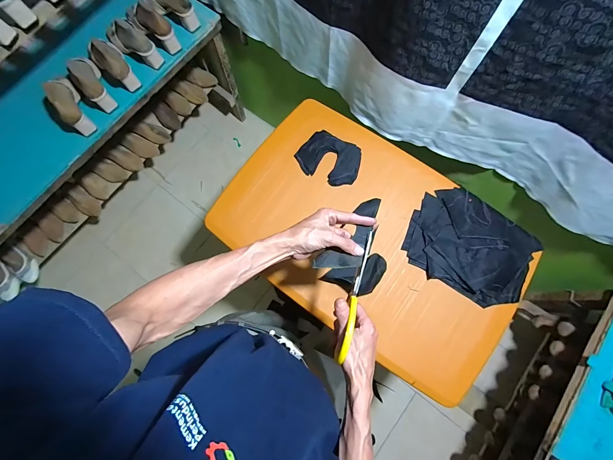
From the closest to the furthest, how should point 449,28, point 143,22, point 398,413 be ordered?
point 449,28
point 143,22
point 398,413

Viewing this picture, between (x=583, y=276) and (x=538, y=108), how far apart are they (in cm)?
68.1

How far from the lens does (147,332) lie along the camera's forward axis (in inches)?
14.27

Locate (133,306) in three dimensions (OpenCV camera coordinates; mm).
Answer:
(-212, 93, 354)

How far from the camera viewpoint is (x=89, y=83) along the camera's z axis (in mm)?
848

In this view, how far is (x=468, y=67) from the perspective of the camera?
620 millimetres

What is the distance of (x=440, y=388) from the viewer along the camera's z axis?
0.679 m

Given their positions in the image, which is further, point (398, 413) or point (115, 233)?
point (115, 233)

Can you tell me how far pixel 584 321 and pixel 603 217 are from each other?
1.654 ft

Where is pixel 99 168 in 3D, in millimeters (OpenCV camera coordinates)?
(-921, -274, 1278)

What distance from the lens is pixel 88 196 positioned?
1263mm

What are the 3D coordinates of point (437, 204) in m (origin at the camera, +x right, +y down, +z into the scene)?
(0.337, -0.065, 0.767)

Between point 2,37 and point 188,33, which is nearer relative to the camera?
point 2,37

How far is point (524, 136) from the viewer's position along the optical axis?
0.731m

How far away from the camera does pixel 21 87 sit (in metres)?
0.979

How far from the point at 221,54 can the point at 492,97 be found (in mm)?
1020

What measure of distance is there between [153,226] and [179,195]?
0.737 ft

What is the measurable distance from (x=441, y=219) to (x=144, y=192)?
1492 mm

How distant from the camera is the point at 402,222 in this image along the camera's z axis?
2.494 ft

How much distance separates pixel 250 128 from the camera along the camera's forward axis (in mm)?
1622

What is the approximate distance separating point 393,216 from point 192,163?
1296 millimetres

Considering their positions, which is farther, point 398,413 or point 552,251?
point 398,413

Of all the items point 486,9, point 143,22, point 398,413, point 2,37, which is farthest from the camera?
point 398,413
